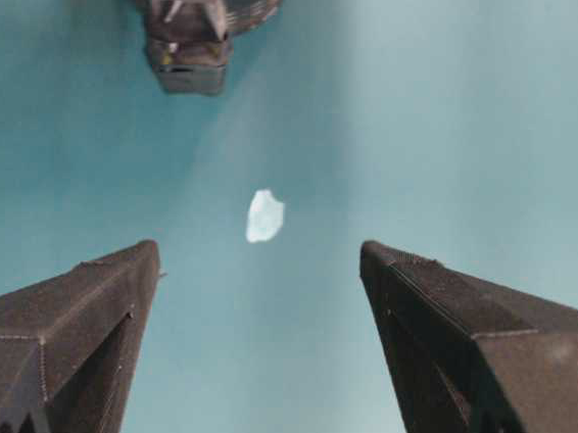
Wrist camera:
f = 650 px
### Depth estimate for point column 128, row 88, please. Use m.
0.223

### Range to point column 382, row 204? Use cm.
22.9

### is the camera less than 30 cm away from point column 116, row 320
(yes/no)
yes

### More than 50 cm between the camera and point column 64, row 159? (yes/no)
no

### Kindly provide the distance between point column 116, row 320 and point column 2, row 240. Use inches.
4.3

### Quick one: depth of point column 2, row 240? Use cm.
21.8

